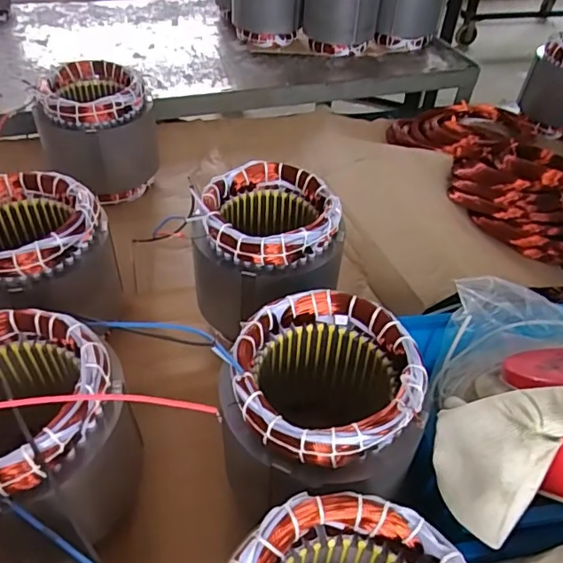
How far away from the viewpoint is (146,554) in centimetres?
42.8

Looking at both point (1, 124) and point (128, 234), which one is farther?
point (1, 124)

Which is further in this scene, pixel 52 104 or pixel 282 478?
pixel 52 104

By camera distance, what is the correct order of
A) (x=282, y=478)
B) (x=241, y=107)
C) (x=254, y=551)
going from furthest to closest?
(x=241, y=107)
(x=282, y=478)
(x=254, y=551)

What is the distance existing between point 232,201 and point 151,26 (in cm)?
92.9

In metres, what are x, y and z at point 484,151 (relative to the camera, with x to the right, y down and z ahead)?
(0.359, -0.231, 0.927)

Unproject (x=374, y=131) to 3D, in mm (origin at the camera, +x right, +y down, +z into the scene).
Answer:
(182, -292, 1019)

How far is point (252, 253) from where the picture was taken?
48.7cm

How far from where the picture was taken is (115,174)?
0.75 metres

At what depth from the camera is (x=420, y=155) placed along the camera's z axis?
866 mm

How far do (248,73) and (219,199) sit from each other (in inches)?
26.53

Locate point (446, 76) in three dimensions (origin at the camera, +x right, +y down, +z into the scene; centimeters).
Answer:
(36.0, -44.6, 113.7)

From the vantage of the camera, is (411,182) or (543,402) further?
(411,182)

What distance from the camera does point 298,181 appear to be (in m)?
0.57

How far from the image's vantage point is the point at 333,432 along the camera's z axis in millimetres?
338

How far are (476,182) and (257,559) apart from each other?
0.65 metres

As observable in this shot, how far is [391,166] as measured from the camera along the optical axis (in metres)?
0.82

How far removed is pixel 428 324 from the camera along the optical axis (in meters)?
0.52

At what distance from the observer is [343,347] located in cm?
45.1

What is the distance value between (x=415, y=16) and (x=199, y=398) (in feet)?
3.63

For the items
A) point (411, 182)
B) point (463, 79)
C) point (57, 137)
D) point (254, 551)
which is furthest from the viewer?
point (463, 79)

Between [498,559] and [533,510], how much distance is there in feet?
0.14

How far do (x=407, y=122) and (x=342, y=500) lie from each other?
84.6cm
